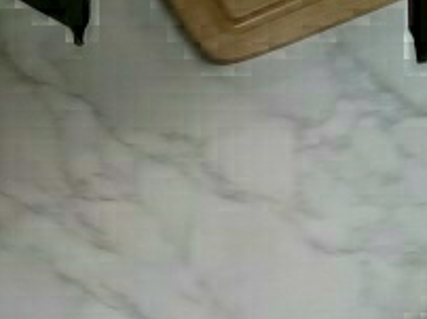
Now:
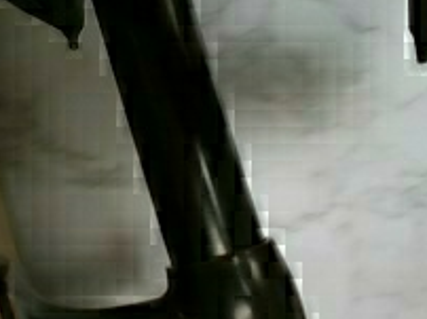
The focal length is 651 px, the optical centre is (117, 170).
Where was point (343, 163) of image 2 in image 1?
[372, 227]
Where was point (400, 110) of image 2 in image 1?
[415, 207]
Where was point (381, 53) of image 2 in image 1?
[415, 172]
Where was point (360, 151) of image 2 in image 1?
[384, 223]
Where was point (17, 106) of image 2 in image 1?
[198, 144]
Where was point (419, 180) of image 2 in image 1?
[413, 249]
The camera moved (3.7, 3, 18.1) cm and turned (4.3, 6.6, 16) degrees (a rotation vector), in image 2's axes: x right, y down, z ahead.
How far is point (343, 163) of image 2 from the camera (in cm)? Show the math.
Same point in image 1: (372, 227)
Lens distortion: small
With the camera's turn undone = (372, 227) rotated by (-4.3, -6.6, -16) degrees = (303, 213)
Disparity in y = 213 - 163 = 50 px
Pixels from centre = 213 - 170 = 43 px
Depth = (focal length · move down - pixels from centre · move ahead) / disparity = (651 · 3 - 43 · 18.1) / 50 = (1953 - 778.3) / 50 = 1174.7 / 50 = 23.5 cm
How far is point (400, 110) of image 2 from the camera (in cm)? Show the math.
Same point in image 1: (415, 207)
Lens distortion: small
With the camera's turn undone = (415, 207) rotated by (-4.3, -6.6, -16) degrees = (335, 183)
Disparity in y = 183 - 110 = 73 px
Pixels from centre = 183 - 170 = 13 px
Depth = (focal length · move down - pixels from centre · move ahead) / disparity = (651 · 3 - 13 · 18.1) / 73 = (1953 - 235.3) / 73 = 1717.7 / 73 = 23.5 cm
